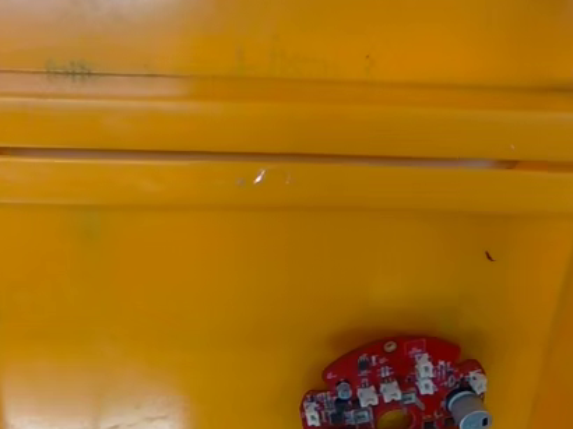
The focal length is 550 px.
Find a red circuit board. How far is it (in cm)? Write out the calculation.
Position in the image: (368, 391)
Edges: (302, 423), (485, 384)
Size in the image = sqrt((485 - 302)^2 + (423 - 384)^2) = 187 px
True size: about 8.9 cm
Depth = focal length * true size / size in the image = 550 * 8.9 / 187 = 26.2 cm
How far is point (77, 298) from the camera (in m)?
0.25
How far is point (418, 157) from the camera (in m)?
0.17
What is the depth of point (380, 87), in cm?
22.1
